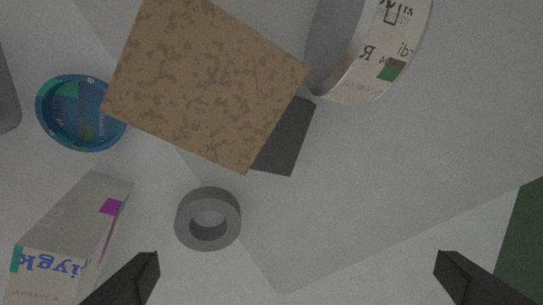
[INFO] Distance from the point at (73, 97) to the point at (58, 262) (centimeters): 10.9 centimeters
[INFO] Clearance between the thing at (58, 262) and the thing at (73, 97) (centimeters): 2.1 centimeters
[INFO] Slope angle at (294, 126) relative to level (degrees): 0°
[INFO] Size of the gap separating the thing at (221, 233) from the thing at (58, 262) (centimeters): 3.9 centimeters
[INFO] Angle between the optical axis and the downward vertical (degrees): 25°
